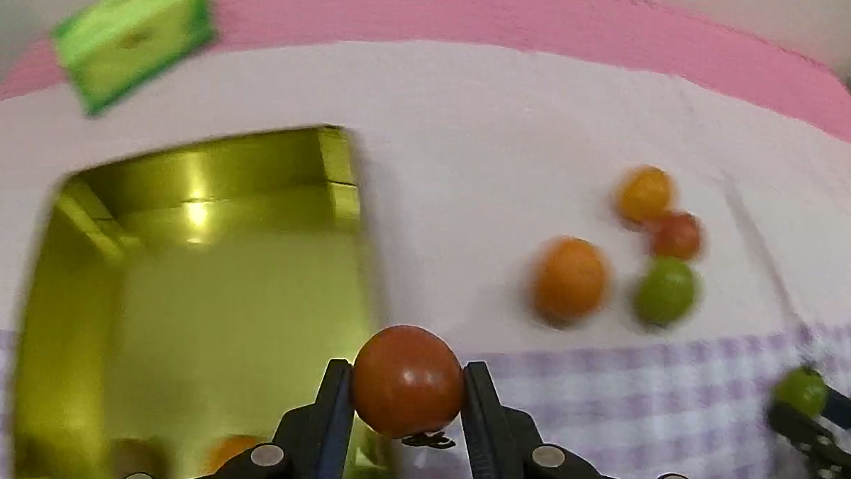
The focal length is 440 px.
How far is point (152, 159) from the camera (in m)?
0.197
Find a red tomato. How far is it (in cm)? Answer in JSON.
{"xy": [404, 375], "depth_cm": 10.5}
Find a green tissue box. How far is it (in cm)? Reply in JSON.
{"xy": [137, 32], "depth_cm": 25.5}
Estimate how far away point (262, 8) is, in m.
0.344
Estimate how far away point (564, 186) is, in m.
0.253
